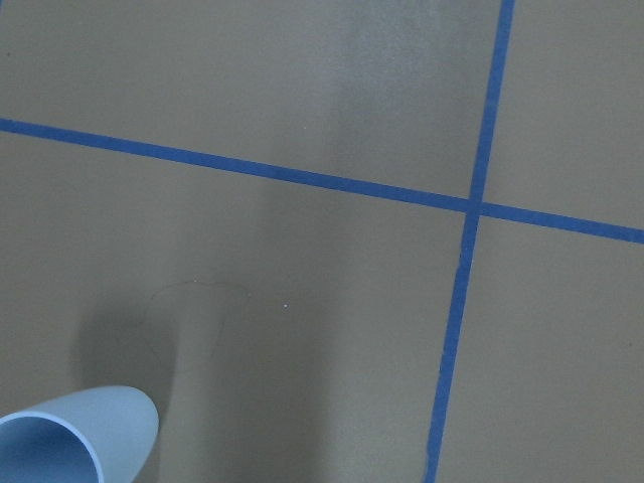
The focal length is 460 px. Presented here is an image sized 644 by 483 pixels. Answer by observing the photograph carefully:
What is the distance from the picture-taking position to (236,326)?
0.350 m

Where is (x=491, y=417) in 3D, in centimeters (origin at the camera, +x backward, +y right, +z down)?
(-32.9, 12.0, 12.6)

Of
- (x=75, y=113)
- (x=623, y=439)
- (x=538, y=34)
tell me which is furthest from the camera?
(x=75, y=113)

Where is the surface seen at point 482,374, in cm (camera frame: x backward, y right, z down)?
(-33.2, 11.5, 9.7)

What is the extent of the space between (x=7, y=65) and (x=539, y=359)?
0.474 meters

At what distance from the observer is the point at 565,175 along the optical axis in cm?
33.7

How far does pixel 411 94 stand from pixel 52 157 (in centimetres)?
28.7

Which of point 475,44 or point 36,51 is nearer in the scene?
point 475,44

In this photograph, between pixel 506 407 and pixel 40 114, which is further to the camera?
pixel 40 114

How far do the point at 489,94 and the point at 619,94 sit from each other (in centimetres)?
9.3

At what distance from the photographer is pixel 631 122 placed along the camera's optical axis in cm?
33.6

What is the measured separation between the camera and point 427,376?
335 millimetres

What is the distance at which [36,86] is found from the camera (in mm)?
376

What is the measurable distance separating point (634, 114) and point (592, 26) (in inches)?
2.85

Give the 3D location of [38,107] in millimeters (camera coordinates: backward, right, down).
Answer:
(-375, -229, -107)

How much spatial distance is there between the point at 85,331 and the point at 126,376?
0.048m

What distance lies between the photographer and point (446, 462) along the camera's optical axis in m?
0.330

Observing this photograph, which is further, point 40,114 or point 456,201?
point 40,114

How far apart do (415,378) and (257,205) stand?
0.173m

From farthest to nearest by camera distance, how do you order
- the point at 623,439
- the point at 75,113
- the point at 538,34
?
the point at 75,113, the point at 538,34, the point at 623,439

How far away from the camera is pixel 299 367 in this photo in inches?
13.53

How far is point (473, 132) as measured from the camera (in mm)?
345

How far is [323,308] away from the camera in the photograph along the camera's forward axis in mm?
345
